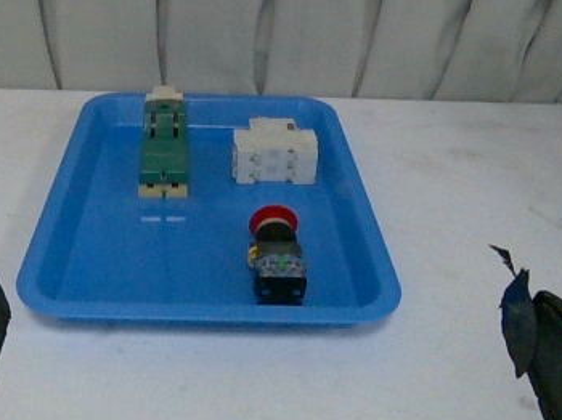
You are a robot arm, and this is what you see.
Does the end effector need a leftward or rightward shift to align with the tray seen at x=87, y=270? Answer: left
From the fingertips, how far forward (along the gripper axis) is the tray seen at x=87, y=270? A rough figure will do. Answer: 0.30 metres
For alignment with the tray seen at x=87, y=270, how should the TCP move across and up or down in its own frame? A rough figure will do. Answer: left by 0.09 metres and down by 0.26 metres
